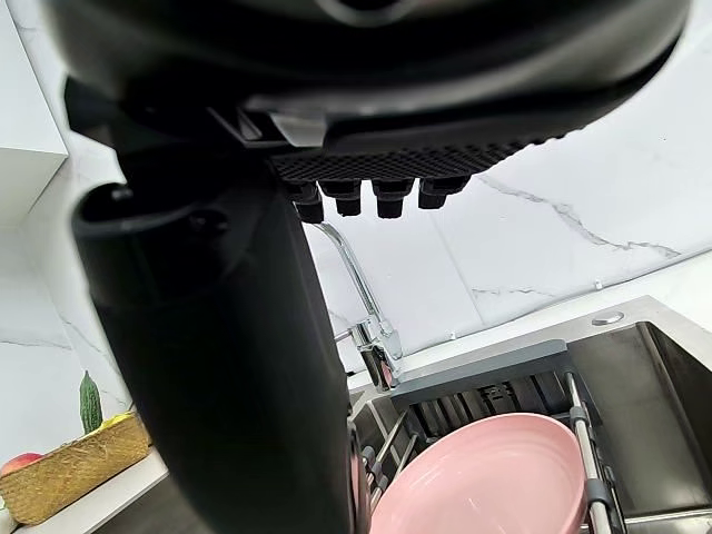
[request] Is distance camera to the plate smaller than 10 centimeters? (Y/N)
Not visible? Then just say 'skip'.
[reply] N
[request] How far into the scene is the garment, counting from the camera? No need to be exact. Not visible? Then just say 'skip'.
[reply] skip
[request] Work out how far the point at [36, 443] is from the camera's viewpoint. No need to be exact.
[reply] 87 centimeters
